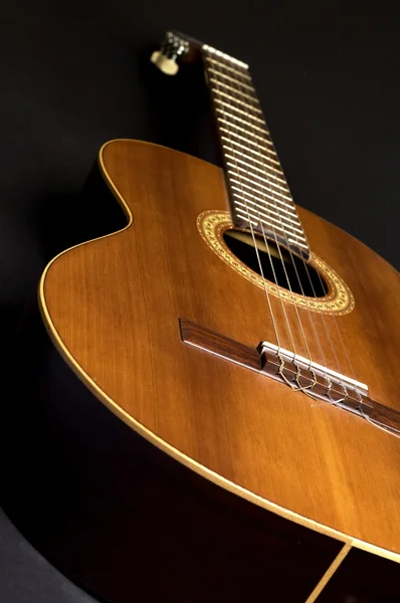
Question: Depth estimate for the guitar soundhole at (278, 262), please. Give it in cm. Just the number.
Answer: 77.9

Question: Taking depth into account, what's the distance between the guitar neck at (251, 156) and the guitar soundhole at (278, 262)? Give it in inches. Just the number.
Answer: 4.4

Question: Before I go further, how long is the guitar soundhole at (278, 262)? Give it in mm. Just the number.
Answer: 88

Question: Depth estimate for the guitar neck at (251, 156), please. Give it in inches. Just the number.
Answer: 33.3

